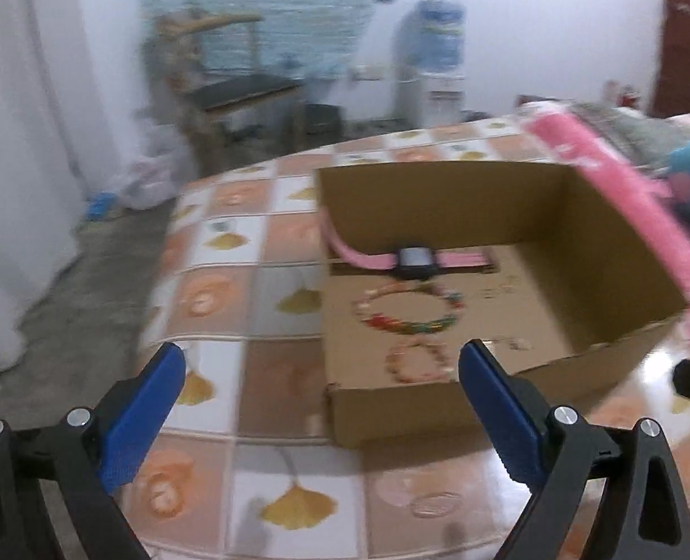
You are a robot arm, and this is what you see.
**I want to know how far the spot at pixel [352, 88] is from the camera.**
It's 5.5 feet away.

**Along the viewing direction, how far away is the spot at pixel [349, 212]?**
It's roughly 1.1 feet from the lens.

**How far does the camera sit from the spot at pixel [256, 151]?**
About 5.1 feet.

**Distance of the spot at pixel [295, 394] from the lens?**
Somewhere near 0.9 feet.

